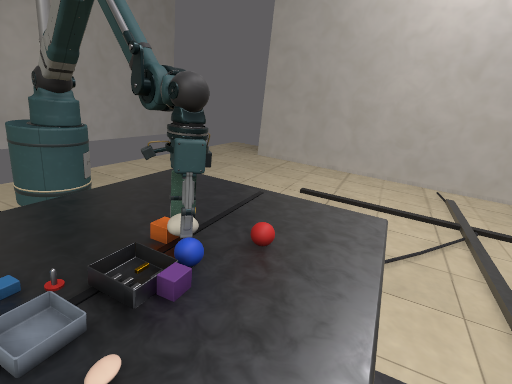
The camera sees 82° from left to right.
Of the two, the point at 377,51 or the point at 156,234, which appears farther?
the point at 377,51

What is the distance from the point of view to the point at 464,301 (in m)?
2.005

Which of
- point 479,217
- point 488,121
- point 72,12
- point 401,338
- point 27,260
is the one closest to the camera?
point 27,260

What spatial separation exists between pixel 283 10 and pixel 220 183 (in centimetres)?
516.1

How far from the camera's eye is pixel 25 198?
122.6 cm

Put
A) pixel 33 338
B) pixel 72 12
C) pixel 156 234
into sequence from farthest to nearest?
pixel 72 12, pixel 156 234, pixel 33 338

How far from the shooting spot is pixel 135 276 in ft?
1.976

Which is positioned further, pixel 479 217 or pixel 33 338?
pixel 479 217

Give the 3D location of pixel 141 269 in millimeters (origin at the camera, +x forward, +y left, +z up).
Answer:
(615, 238, -161)

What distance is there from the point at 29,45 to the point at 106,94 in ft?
4.705

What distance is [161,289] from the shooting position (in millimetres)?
557

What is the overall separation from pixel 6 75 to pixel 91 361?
17.674 ft

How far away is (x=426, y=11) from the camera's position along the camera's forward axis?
14.569 ft

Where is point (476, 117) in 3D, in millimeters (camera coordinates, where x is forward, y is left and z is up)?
(4489, -3349, 1131)

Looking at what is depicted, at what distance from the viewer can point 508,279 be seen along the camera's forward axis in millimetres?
2358

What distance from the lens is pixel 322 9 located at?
502.2cm

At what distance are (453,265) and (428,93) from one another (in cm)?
326.8

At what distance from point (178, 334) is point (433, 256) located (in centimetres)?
272.5

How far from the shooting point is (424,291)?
6.775 feet

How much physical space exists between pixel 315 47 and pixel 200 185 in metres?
4.873

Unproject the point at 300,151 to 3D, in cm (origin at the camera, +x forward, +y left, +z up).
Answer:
(577.1, -86.9, 79.1)

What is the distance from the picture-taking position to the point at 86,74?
525.8 cm

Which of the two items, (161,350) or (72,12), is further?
(72,12)
